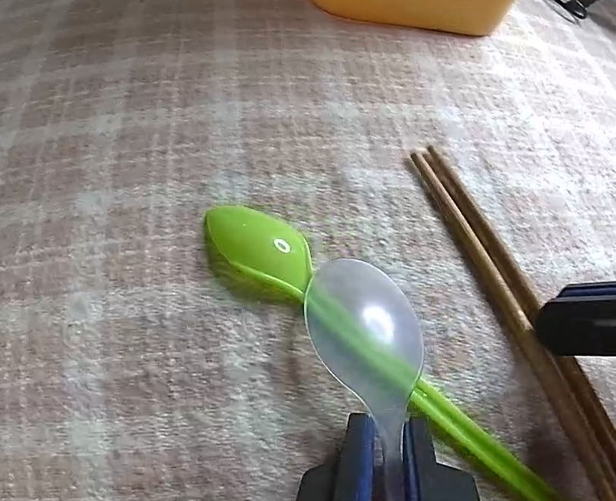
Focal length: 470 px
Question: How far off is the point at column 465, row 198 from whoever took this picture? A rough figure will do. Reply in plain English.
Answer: Depth: 0.17 m.

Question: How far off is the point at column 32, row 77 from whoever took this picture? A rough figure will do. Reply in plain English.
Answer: Depth: 0.18 m.

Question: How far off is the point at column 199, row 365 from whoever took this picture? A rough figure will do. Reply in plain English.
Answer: Depth: 0.13 m.

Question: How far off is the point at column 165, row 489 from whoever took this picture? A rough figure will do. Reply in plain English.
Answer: Depth: 0.11 m.

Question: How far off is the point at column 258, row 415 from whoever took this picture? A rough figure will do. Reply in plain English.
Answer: Depth: 0.12 m.

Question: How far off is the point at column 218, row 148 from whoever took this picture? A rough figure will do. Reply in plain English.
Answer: Depth: 0.17 m.

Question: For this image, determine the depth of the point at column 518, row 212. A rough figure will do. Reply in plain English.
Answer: It's 0.17 m away.

